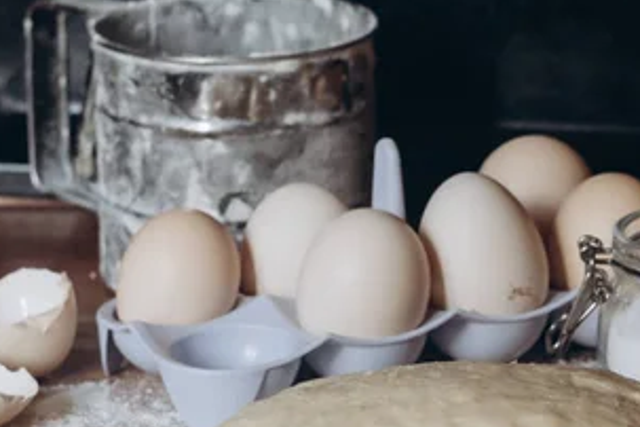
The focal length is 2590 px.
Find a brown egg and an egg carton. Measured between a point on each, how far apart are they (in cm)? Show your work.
Brown egg: at (178, 271), depth ≈ 100.5 cm
Egg carton: at (284, 343), depth ≈ 100.3 cm
Offset in the image plane ≈ 5.0 cm
Depth offset = 100.5 - 100.3 = 0.2 cm
Distance = √(offset in the image plane² + depth offset²) = √(5.0² + 0.2²) = 5.0 cm
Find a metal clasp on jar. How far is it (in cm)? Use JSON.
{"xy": [584, 296], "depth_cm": 101.6}
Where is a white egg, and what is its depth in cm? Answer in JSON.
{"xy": [482, 248], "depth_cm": 101.0}
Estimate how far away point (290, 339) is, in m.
1.00
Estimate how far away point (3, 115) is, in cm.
125.4
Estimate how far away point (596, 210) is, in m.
1.05
